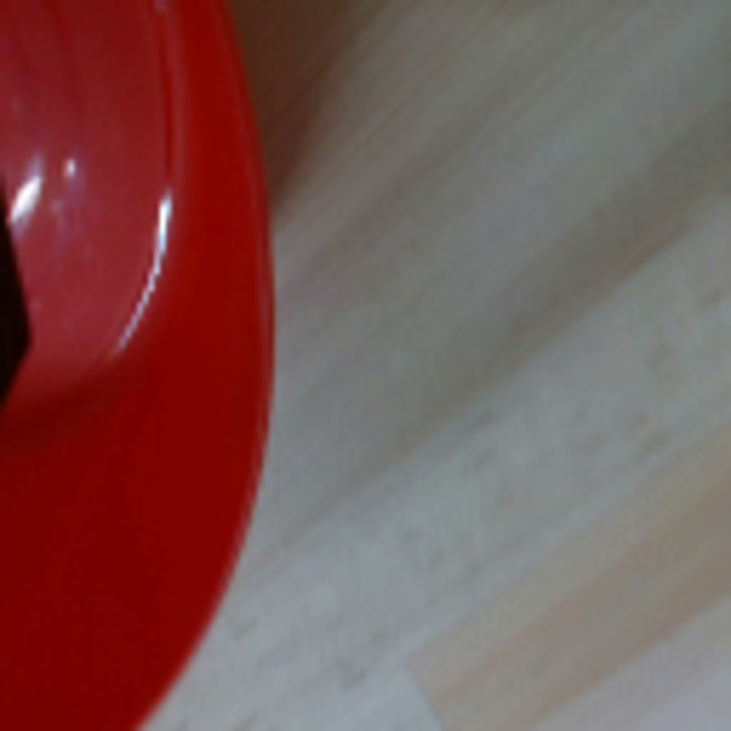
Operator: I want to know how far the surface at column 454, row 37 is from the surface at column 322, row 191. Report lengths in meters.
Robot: 0.028 m
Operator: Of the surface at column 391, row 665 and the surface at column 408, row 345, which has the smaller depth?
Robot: the surface at column 408, row 345
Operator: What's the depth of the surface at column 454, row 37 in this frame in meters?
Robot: 0.110 m
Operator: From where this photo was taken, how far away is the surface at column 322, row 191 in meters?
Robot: 0.117 m
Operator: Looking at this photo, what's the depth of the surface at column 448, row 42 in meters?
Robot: 0.110 m
